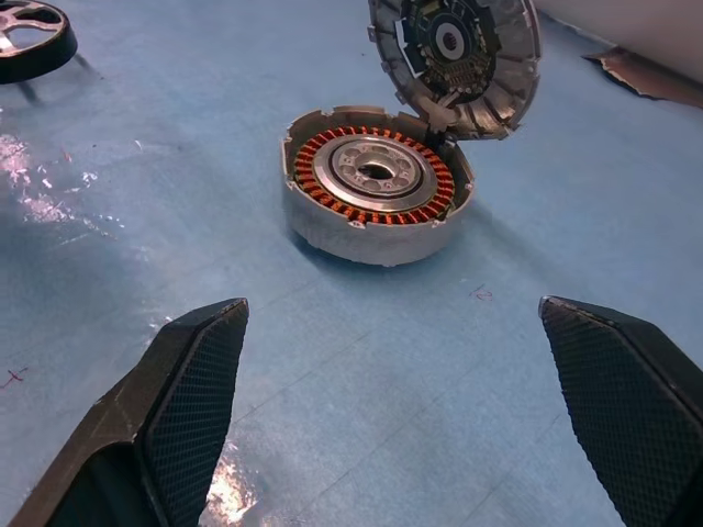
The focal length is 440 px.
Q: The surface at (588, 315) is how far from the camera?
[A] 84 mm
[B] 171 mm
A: [A]
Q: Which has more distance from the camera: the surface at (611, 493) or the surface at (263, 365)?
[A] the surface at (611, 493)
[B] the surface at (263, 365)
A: [B]
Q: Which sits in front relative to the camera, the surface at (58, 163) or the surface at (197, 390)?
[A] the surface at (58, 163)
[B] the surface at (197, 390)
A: [B]
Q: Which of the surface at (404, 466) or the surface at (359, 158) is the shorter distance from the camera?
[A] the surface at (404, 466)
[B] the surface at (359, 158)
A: [A]
